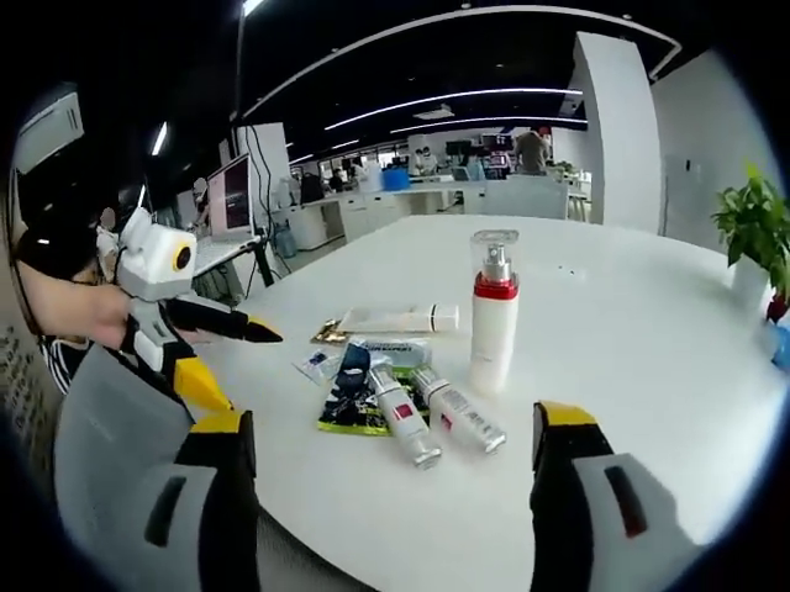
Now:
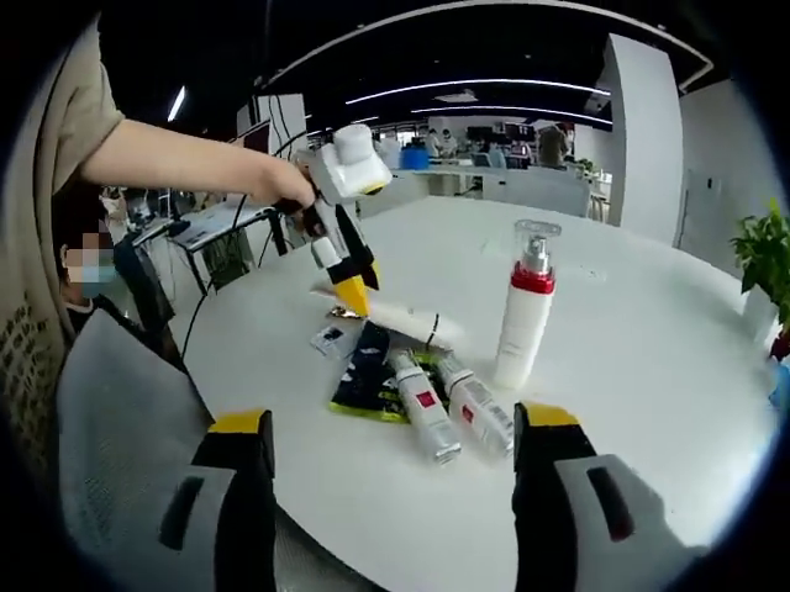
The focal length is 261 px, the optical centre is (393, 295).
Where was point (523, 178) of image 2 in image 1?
[502, 187]
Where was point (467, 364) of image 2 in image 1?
[443, 374]
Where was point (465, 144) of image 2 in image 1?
[445, 160]
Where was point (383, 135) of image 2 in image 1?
[364, 157]
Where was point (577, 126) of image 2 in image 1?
[553, 129]
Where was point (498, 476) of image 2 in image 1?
[479, 477]
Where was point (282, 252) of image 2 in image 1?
[268, 283]
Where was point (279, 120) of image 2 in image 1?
[257, 152]
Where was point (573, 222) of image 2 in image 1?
[551, 225]
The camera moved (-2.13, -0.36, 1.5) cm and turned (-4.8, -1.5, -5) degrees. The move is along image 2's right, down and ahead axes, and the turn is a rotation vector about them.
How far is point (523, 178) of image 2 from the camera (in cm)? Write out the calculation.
In image 1: (502, 187)
Lens distortion: too large to triangulate
Depth ≈ 105.1 cm
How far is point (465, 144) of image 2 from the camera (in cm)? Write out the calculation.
In image 1: (445, 160)
Lens distortion: too large to triangulate
Depth ≈ 462.0 cm
